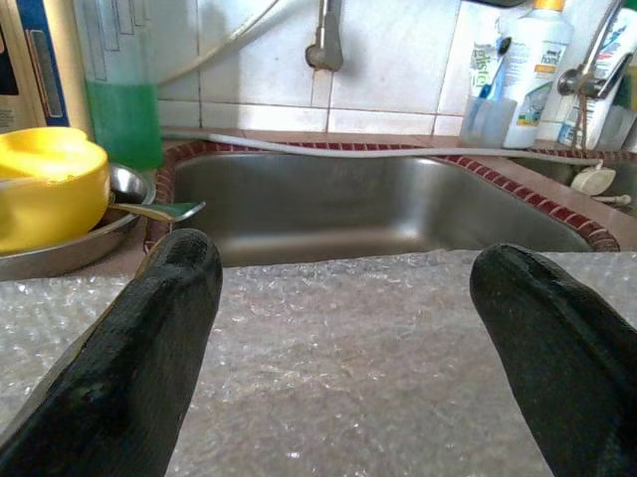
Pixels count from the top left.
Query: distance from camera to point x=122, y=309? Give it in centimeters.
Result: 6.7
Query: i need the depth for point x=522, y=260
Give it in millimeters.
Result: 92
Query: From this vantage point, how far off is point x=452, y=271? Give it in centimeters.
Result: 24.2
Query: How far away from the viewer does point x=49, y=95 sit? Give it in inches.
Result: 13.9
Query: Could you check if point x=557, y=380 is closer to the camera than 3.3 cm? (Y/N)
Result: N
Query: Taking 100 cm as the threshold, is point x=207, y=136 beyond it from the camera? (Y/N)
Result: N
